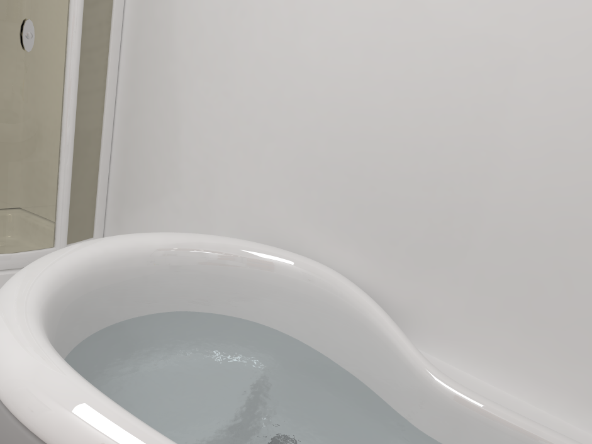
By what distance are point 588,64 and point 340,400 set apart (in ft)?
3.25

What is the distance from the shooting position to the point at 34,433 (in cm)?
91

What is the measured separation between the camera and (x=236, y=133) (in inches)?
76.1

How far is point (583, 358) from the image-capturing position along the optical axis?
137 cm

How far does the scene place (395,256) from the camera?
1.64 metres

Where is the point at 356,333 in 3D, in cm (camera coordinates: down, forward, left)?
(31, 154, -17)

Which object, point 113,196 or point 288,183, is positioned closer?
point 288,183

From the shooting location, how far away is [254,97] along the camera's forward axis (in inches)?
73.3

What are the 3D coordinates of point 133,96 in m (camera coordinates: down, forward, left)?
(-0.50, 2.23, 0.66)

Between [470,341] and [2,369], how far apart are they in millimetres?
1144

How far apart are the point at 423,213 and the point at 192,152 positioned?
3.05 ft

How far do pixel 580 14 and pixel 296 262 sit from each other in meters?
0.97

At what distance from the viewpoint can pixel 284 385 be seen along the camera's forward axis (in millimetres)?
1427

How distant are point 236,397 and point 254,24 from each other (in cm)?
117

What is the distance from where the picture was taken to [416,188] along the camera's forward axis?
5.14ft

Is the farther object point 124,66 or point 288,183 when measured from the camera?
point 124,66

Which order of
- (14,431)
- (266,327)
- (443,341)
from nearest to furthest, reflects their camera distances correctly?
(14,431)
(443,341)
(266,327)

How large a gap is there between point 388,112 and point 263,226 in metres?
0.60

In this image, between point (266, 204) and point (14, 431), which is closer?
point (14, 431)

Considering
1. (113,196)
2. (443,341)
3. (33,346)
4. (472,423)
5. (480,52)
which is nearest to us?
(33,346)

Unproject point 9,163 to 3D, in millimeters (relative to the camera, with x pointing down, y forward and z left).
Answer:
(-212, 2010, 1041)

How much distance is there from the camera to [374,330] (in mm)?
1498

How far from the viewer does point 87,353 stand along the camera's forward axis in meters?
1.39
